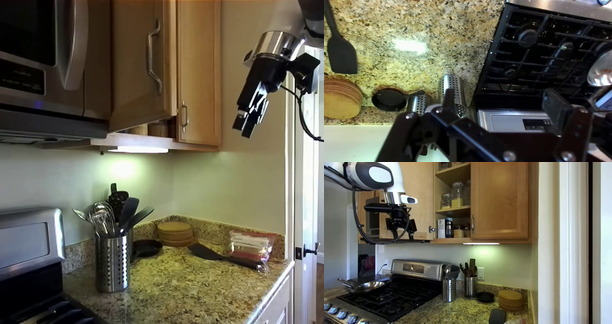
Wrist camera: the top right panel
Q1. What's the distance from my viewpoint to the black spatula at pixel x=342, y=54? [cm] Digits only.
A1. 63.7

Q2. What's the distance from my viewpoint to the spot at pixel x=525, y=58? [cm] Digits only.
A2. 76.1

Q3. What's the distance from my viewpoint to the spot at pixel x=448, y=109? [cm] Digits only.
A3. 12.0

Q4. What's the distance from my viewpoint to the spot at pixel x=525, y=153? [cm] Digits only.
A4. 8.1

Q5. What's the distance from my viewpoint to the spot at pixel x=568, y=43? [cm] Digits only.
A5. 74.3

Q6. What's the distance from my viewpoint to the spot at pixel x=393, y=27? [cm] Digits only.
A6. 60.7

